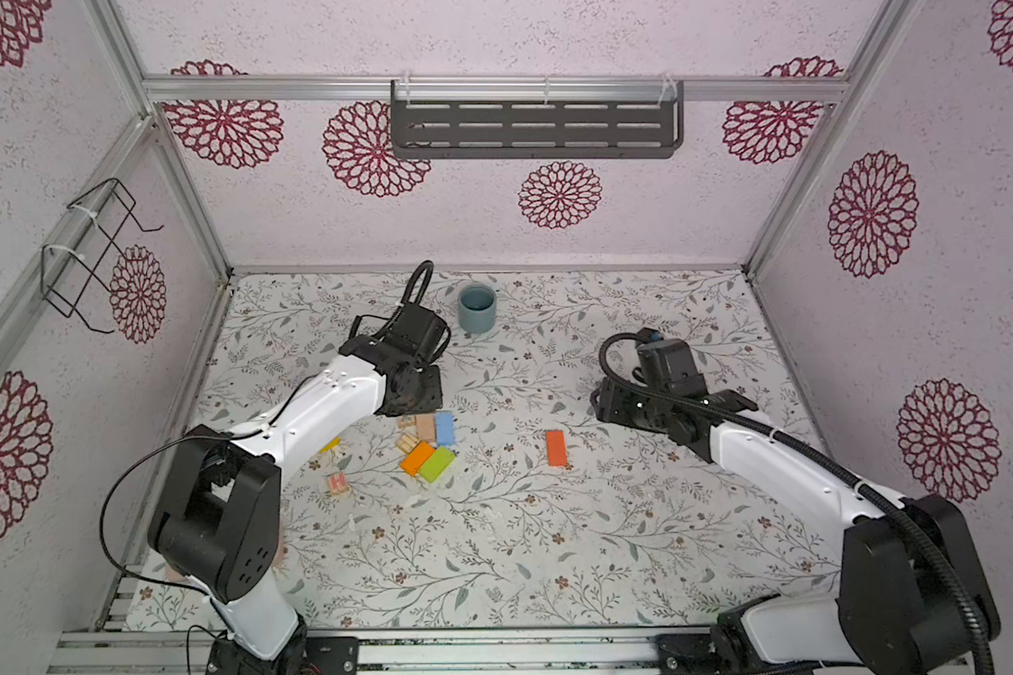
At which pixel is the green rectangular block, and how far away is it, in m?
(433, 468), 0.936 m
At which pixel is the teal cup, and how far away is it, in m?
(477, 313), 1.104 m
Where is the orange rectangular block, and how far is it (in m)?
(421, 453), 0.956 m
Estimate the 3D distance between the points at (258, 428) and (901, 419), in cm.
94.9
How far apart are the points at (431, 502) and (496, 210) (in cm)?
60.6
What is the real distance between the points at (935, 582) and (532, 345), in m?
0.719
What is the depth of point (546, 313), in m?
1.170
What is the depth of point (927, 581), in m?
0.462
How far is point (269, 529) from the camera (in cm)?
48.2
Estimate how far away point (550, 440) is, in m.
0.969
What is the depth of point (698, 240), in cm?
124.0
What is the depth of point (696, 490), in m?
0.919
